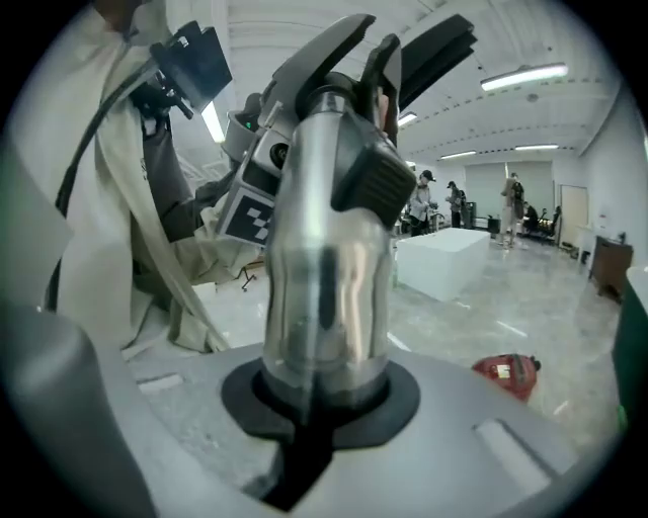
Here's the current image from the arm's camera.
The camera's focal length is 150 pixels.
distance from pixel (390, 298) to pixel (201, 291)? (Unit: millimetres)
2662 mm

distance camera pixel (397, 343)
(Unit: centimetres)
101.0 cm

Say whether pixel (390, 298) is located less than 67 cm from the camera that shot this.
no

